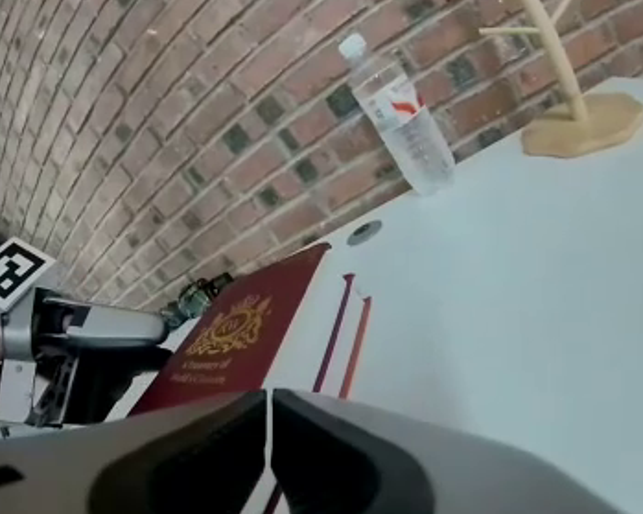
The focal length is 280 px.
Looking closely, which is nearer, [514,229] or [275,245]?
[514,229]

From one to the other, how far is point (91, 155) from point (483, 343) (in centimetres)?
74.9

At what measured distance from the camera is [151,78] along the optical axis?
391 millimetres

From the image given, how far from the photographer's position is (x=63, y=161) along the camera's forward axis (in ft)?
1.59

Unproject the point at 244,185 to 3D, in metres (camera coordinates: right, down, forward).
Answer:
(-0.140, -0.133, 0.488)

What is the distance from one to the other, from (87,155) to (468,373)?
2.486 feet

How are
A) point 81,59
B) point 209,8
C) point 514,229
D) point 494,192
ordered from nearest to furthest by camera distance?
point 514,229 < point 494,192 < point 209,8 < point 81,59

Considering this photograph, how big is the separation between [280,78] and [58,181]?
64.0 centimetres

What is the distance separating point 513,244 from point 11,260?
1.436ft

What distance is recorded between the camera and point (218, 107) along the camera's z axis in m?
0.42

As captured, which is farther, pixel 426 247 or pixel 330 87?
pixel 330 87

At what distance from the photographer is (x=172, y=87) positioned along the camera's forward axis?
15.74 inches

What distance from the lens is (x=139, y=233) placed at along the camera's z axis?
56.9 cm

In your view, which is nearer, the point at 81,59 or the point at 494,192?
the point at 494,192

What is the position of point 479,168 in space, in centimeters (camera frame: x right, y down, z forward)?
(21.9, -11.8, 35.8)

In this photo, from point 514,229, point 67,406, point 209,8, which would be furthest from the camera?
point 209,8

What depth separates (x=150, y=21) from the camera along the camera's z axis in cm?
33.6

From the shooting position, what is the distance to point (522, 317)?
0.17m

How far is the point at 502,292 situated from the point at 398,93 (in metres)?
0.25

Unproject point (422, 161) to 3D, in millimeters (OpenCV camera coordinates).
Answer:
(136, -125, 357)

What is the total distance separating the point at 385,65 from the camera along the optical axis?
0.990ft

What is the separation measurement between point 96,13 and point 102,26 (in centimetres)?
3.2

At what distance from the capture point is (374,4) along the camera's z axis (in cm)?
32.2
